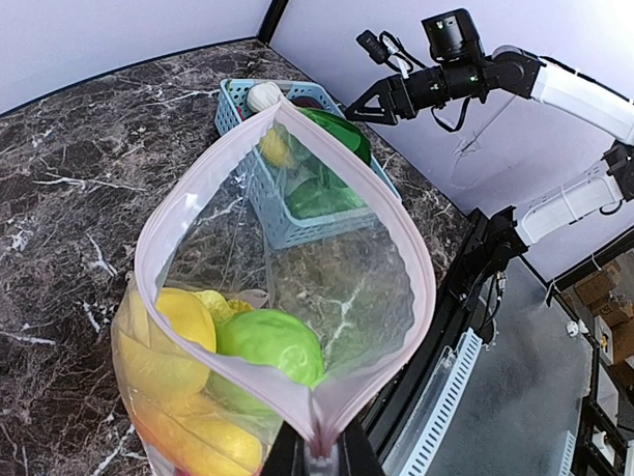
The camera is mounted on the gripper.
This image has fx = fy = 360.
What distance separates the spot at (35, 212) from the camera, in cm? 36.0
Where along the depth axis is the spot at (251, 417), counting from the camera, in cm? 17.3
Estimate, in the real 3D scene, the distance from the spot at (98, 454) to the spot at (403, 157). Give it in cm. 77.7
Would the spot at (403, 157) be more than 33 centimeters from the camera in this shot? yes
